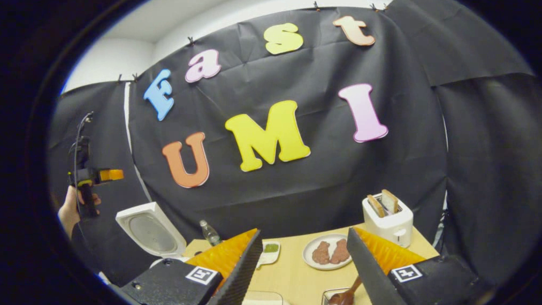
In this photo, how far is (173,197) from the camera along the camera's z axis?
91.0 centimetres

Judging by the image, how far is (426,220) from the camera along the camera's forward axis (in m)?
0.615

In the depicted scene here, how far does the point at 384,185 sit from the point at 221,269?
2.803 feet

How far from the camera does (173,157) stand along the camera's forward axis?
0.900m

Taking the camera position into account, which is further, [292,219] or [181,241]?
[292,219]

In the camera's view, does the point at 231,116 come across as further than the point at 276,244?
Yes

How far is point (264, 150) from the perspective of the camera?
2.698 feet

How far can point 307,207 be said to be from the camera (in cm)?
78.4

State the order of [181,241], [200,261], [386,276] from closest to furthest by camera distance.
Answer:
[386,276]
[200,261]
[181,241]

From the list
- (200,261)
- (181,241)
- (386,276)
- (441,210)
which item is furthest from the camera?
(441,210)

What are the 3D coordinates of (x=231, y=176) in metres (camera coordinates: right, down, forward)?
(-0.205, 0.134, 0.860)

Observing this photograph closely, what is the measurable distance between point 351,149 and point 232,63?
80.9 cm

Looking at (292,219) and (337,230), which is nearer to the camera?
(337,230)

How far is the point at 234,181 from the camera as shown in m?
0.859

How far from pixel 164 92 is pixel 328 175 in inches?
44.29

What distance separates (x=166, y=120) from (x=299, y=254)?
3.501 ft

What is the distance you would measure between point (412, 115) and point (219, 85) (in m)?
1.018

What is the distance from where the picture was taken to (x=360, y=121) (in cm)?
70.8

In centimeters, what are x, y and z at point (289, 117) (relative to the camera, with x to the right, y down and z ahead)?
(8.3, -18.6, 78.7)

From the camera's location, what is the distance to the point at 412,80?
0.600m

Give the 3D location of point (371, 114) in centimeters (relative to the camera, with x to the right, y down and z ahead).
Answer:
(46.2, -21.6, 69.2)

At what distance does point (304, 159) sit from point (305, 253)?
0.467 m

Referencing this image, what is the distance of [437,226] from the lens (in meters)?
0.586
